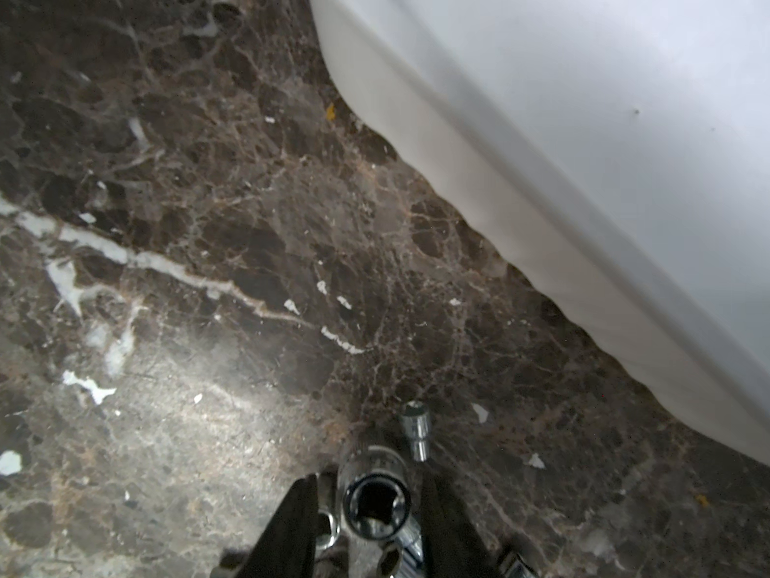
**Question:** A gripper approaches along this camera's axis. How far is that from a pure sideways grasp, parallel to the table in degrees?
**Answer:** 83

